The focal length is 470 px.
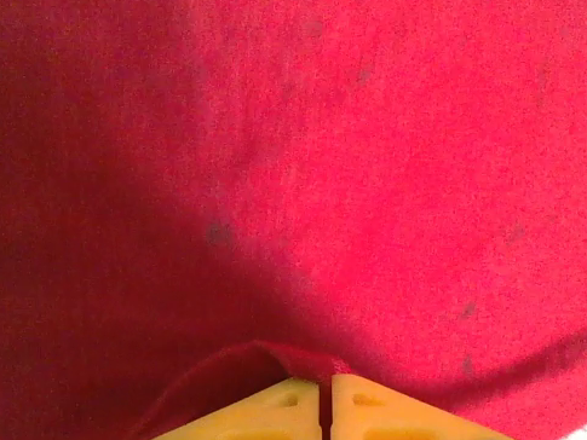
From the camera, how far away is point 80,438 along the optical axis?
121 mm

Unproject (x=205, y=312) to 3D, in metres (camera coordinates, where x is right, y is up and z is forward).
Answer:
(-0.025, -0.026, 0.135)

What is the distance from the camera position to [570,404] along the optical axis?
21.9 cm

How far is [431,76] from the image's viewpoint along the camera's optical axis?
0.162 meters

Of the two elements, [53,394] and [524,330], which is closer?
[53,394]

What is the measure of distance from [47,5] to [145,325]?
0.273 ft

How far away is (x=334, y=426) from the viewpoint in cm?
7.0

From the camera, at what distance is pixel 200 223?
13.4cm

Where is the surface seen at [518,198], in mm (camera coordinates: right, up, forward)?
(92, 9, 187)

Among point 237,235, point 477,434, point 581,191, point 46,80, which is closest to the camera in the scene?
point 477,434

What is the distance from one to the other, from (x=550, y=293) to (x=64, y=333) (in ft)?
0.623

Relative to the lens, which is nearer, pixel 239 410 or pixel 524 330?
pixel 239 410

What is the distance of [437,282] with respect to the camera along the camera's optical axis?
173 mm

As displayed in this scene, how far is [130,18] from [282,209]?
0.214 ft

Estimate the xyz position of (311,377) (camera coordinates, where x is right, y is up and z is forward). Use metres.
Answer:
(0.003, -0.029, 0.087)

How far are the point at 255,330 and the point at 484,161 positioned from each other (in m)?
0.107

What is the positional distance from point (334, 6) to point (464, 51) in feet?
0.177

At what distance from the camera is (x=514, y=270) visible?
0.191 m

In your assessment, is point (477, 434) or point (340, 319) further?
point (340, 319)

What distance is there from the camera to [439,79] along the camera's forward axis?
6.44 inches

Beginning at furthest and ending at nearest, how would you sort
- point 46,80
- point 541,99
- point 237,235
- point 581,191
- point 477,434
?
point 581,191
point 541,99
point 237,235
point 46,80
point 477,434

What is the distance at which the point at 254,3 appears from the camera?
5.28 inches

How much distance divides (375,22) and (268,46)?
1.50 inches
